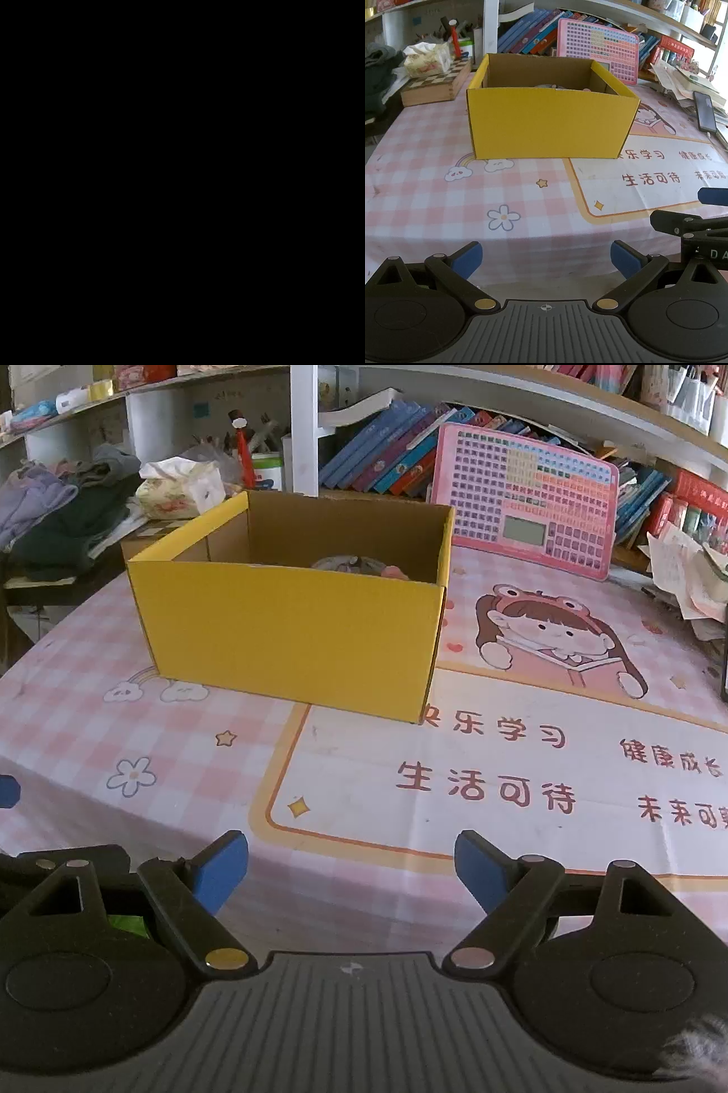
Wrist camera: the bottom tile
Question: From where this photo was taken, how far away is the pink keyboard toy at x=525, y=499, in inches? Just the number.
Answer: 22.4

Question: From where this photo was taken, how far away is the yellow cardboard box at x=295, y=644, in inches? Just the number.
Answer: 11.5

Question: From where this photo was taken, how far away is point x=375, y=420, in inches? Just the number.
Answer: 23.3

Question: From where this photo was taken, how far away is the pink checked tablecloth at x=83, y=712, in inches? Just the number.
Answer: 12.4

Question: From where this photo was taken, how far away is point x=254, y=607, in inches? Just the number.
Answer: 10.9

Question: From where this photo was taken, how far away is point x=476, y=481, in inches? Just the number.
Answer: 22.6

